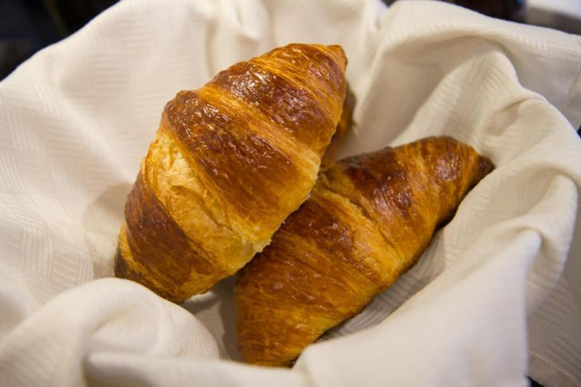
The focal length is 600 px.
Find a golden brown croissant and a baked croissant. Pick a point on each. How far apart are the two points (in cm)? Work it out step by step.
Golden brown croissant: at (348, 244), depth ≈ 25.3 cm
Baked croissant: at (230, 168), depth ≈ 23.8 cm
Gap in the image plane ≈ 5.8 cm
Depth gap = 25.3 − 23.8 = 1.5 cm
Distance = √(gap in the image plane² + depth gap²) = √(5.8² + 1.5²) = 6.0 cm
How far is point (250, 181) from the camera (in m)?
0.239
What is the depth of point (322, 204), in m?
0.265
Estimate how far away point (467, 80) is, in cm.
28.4
